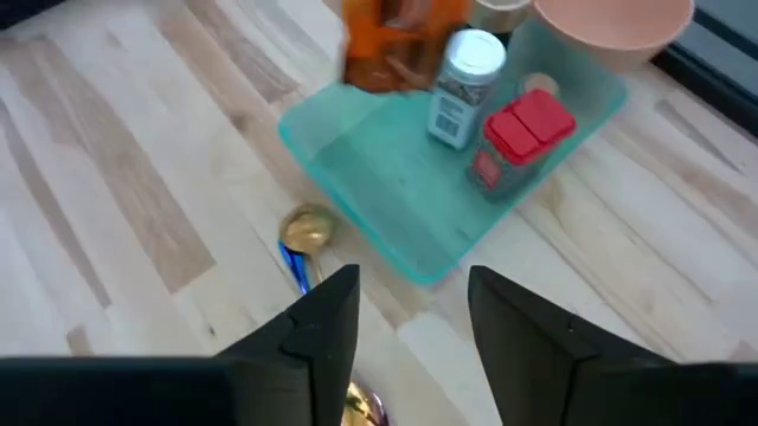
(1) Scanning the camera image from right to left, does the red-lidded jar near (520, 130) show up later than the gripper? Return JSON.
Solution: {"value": "no"}
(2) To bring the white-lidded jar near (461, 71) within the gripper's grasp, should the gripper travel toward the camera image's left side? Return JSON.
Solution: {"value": "no"}
